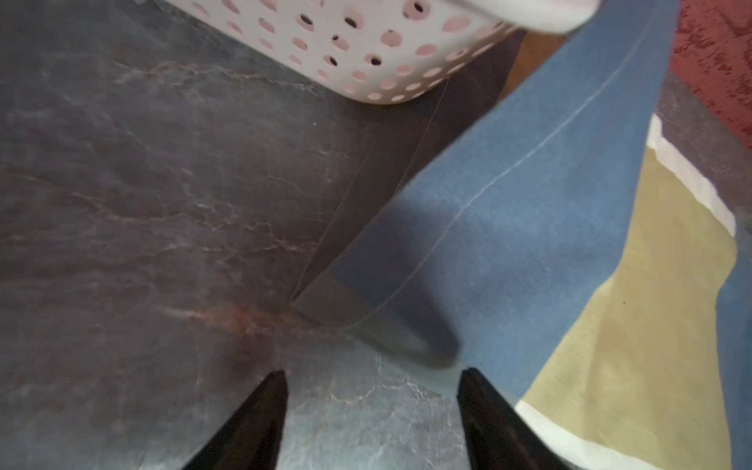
### What do the fingertips have to move, sideways, up/down and forward/back, to reach the white perforated basket near [380, 51], in cm?
0.2 centimeters to the right, 9.8 centimeters up, 3.7 centimeters forward.

